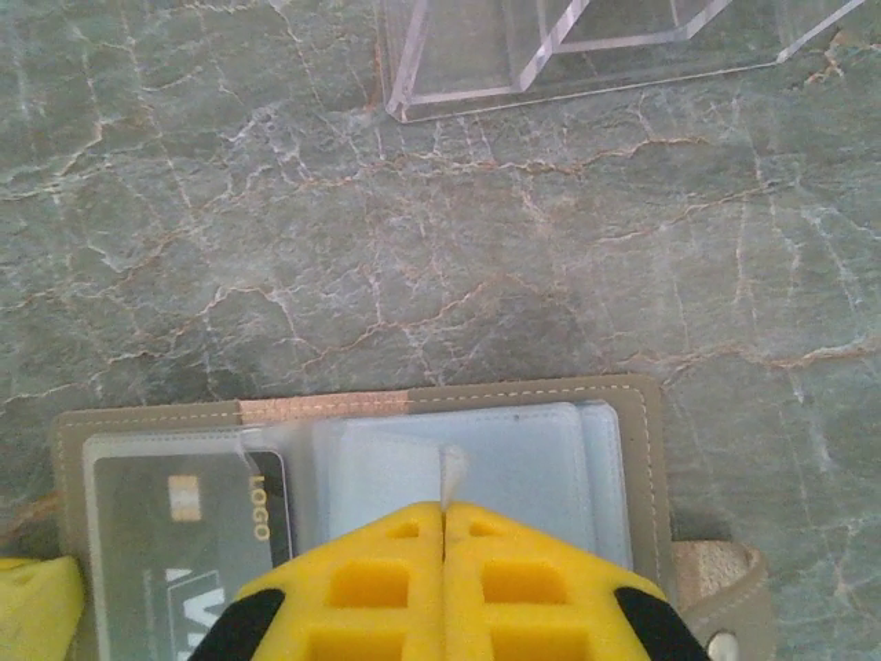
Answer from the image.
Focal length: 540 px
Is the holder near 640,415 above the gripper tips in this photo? Yes
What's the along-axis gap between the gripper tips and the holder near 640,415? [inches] 1.5in
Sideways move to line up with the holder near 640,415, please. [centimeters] Right: 4.6cm
